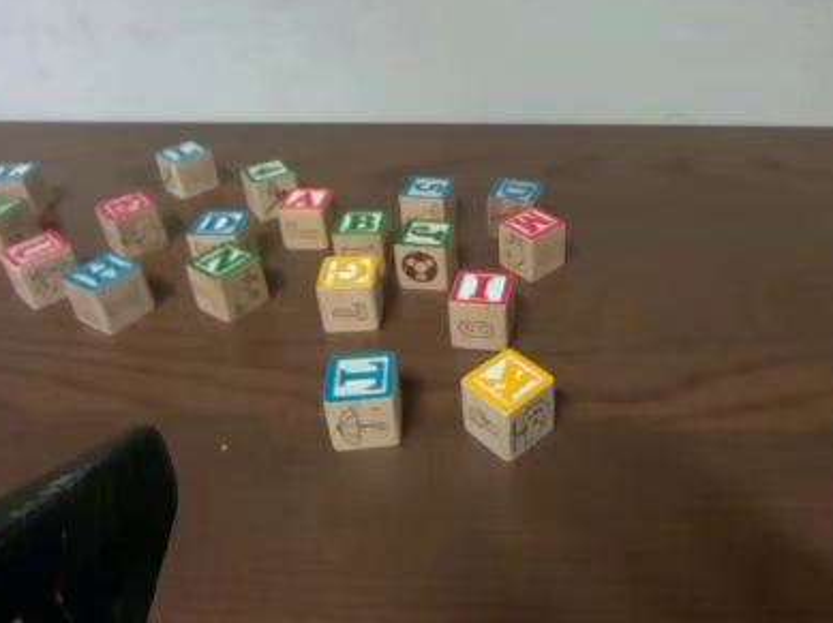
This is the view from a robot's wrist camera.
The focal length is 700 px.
Prompt: With a horizontal ruler's zero at the left edge of the photo, which has the smaller reading, the blue block located at <362, 384> or the yellow block located at <510, 386>?
A) the blue block B) the yellow block
Response: A)

Prompt: If sunlight bounced off a mirror at the blue block located at <362, 384> and landed on the yellow block located at <510, 386>, which way in the frame would the reflected light travel, right or left?
A) right B) left
Response: A)

